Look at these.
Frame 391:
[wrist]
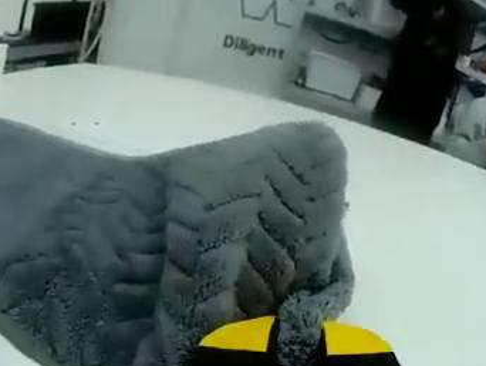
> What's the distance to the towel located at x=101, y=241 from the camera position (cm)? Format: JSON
{"answer_cm": 13.5}
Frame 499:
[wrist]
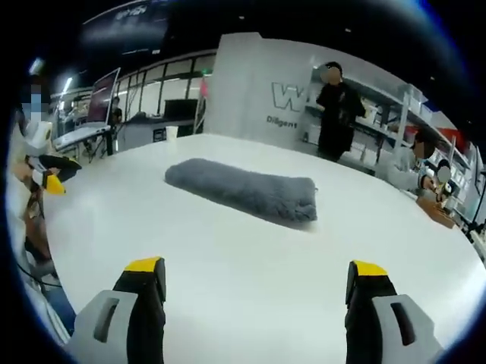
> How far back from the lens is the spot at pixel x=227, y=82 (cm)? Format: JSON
{"answer_cm": 232.3}
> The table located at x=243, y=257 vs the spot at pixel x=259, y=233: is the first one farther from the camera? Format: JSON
{"answer": false}
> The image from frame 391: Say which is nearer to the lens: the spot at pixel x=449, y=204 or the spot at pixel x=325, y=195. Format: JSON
{"answer": "spot at pixel x=325, y=195"}
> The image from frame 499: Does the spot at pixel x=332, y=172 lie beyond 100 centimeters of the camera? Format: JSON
{"answer": false}
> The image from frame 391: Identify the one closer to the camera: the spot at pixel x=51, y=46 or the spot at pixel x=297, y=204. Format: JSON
{"answer": "spot at pixel x=297, y=204"}
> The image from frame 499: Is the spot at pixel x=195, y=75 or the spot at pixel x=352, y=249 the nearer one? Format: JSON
{"answer": "spot at pixel x=352, y=249"}
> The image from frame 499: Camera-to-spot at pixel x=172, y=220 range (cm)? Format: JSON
{"answer_cm": 25.5}
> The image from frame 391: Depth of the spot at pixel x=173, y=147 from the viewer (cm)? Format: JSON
{"answer_cm": 34.4}
